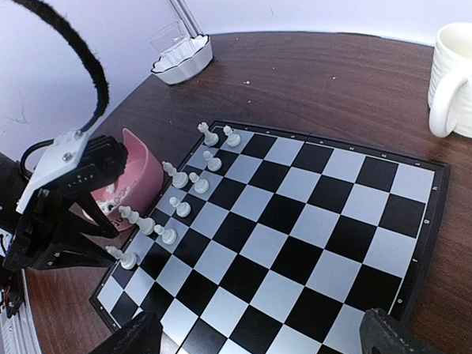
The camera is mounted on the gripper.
Operator: Distance, please: fingertips to the pink bowl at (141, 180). Report lengths in m. A rough figure will do. Answer in JSON.
Robot: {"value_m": 0.25}
Operator: What is the depth gap between the gripper fingertips and the chessboard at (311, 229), along the approach direction only in m? A rough figure will do. Answer in JSON.
Robot: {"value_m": 0.11}
Operator: Is the chessboard left or right of the robot hand? Answer in JSON.
Robot: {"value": "right"}
